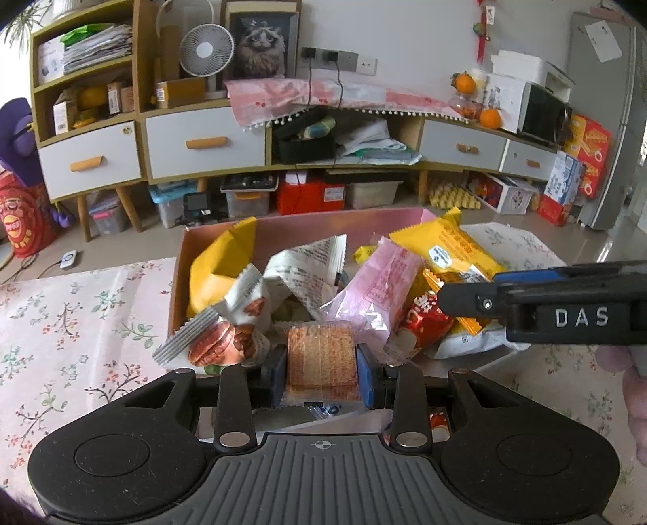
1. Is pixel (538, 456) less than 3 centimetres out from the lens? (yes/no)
no
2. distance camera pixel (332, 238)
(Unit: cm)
Roughly 22.8 centimetres from the viewpoint.
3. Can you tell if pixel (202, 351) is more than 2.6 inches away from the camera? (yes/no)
yes
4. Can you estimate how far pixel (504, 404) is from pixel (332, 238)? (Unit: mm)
The distance is about 177 millimetres.
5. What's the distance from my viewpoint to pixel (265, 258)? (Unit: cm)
The depth is 28.5 centimetres.
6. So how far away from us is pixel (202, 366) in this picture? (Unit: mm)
Depth: 133 millimetres.
